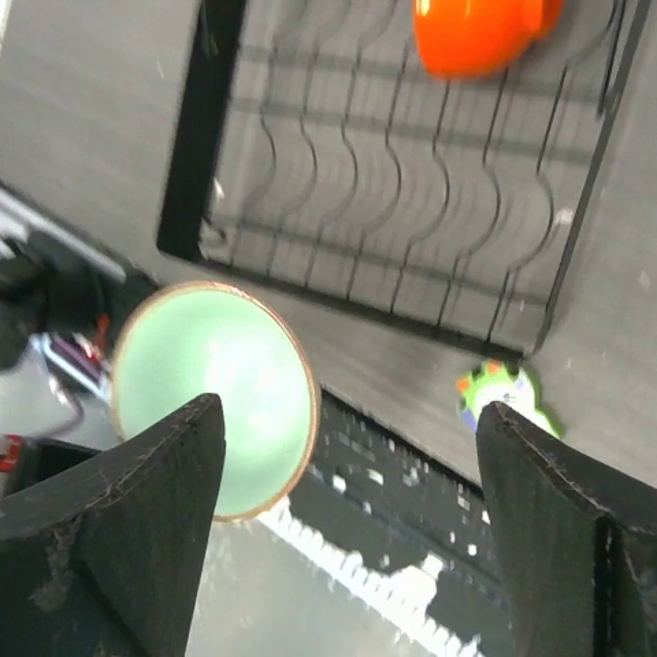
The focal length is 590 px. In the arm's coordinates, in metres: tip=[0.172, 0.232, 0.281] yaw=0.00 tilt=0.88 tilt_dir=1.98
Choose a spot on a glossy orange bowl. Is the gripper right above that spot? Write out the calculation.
Glossy orange bowl: pixel (475, 33)
Spot straight below the gripper: (533, 330)
Gap right in the image ≈ -0.019 m
Gap up in the image ≈ 0.164 m
Image right, in the arm's axes = (cos(yaw), sin(yaw)) = (cos(0.00), sin(0.00)) = (1.000, 0.000)
Image up, in the arm's axes = (-sin(yaw), cos(yaw)) = (0.000, 1.000)
Move = gap right · image right + gap up · image up = -0.019 · (1.000, 0.000) + 0.164 · (0.000, 1.000) = (-0.019, 0.164) m
New position = tip + move = (0.172, 0.232) + (-0.019, 0.164) = (0.153, 0.396) m
Length of the move = √((-0.019)² + 0.164²) = 0.165 m
Lined up (within 0.02 m)? 0.165 ≥ 0.02, so no
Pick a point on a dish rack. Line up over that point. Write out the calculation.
Dish rack: pixel (382, 188)
Spot straight below the gripper: (533, 330)
Gap right in the image ≈ -0.111 m
Gap up in the image ≈ 0.102 m
Image right, in the arm's axes = (cos(yaw), sin(yaw)) = (cos(0.00), sin(0.00)) = (1.000, 0.000)
Image up, in the arm's axes = (-sin(yaw), cos(yaw)) = (0.000, 1.000)
Move = gap right · image right + gap up · image up = -0.111 · (1.000, 0.000) + 0.102 · (0.000, 1.000) = (-0.111, 0.102) m
New position = tip + move = (0.172, 0.232) + (-0.111, 0.102) = (0.061, 0.334) m
Length of the move = √((-0.111)² + 0.102²) = 0.151 m
Lined up before the move (within 0.02 m)? 0.151 ≥ 0.02, so no
